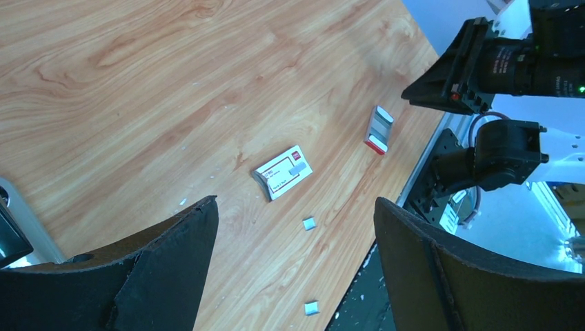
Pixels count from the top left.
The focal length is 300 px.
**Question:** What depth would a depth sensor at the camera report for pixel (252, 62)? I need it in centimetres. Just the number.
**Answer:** 36.8

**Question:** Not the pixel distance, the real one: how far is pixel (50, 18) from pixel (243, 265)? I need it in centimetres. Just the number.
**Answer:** 28.8

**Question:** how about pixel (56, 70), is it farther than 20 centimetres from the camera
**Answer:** Yes.

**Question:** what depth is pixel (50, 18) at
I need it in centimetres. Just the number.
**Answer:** 26.3

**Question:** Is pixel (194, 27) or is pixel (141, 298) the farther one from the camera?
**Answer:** pixel (194, 27)

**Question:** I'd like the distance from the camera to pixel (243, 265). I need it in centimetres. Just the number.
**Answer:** 30.3

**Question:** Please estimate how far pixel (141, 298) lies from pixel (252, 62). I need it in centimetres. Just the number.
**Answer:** 33.5

